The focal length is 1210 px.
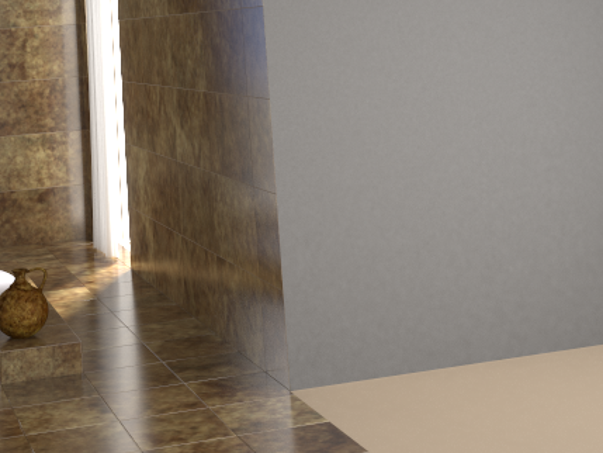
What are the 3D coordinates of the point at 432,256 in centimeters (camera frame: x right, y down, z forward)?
(51, 10, 513)

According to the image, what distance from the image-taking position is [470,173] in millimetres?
5146

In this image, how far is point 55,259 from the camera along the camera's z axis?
25.6ft

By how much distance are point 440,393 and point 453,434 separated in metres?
0.44

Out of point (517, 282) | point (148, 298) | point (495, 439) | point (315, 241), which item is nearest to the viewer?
point (495, 439)

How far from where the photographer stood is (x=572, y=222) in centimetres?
534

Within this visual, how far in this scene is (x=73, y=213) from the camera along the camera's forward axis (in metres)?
8.45

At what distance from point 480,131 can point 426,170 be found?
0.29 meters

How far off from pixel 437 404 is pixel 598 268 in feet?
3.51

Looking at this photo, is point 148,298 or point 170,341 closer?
point 170,341

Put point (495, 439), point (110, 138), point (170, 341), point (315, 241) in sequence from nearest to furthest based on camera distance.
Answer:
point (495, 439) < point (315, 241) < point (170, 341) < point (110, 138)

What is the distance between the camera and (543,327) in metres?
5.34

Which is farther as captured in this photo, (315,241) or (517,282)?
(517,282)

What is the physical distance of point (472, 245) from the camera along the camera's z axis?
5.19 m

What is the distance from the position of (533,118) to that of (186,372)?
1.74 metres

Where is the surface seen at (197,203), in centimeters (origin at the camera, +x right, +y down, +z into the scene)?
(-48, -10, 592)

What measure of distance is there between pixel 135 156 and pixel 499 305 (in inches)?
101

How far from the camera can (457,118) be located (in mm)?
5099

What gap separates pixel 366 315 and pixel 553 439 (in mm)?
930

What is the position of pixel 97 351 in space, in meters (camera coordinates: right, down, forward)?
(-0.89, 0.52, 5.65)

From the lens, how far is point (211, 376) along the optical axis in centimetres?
520

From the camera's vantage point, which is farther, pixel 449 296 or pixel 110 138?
pixel 110 138

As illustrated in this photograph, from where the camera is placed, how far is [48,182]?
8.36 meters
